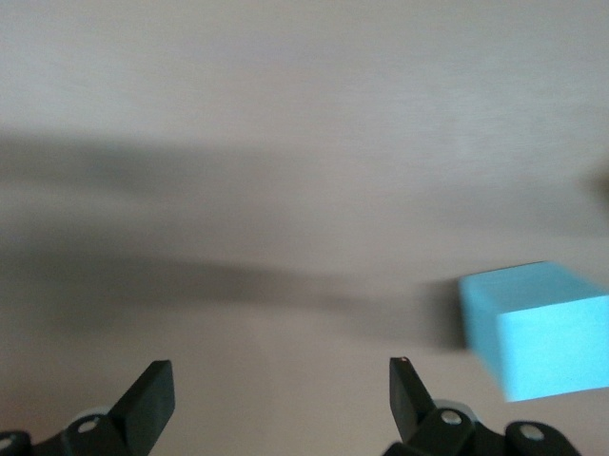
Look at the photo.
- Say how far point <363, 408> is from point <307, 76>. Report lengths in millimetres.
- Approx. 248 mm.
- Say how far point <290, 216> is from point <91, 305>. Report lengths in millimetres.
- Approx. 163 mm.
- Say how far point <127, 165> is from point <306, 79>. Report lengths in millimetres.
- Approx. 133 mm.
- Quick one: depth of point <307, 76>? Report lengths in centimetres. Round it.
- Approx. 23 cm.
